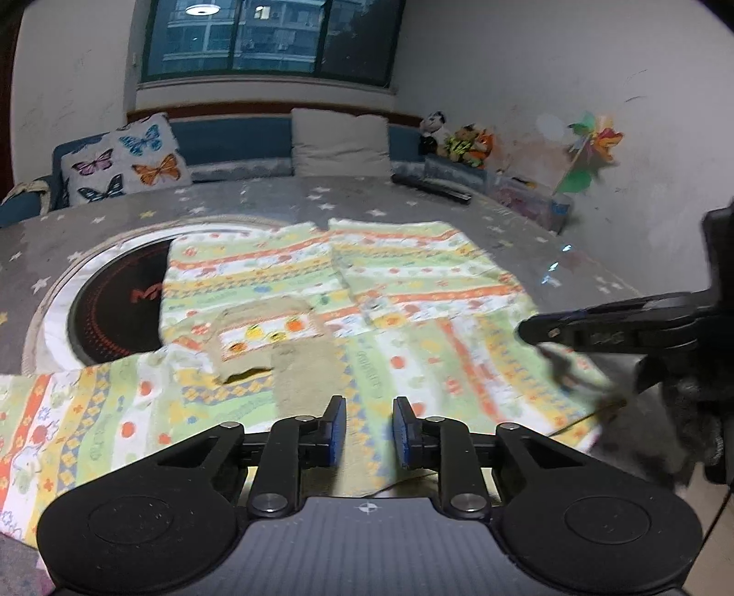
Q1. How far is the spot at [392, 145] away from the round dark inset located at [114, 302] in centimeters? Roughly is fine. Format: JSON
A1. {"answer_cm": 208}

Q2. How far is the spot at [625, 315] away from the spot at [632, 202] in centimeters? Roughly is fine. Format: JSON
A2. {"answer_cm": 157}

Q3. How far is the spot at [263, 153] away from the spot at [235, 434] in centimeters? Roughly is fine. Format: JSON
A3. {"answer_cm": 191}

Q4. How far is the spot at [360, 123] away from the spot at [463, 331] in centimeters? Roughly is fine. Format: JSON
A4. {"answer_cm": 189}

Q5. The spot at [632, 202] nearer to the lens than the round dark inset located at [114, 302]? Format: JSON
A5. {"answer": false}

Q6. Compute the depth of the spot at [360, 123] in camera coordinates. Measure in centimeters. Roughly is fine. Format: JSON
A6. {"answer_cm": 173}

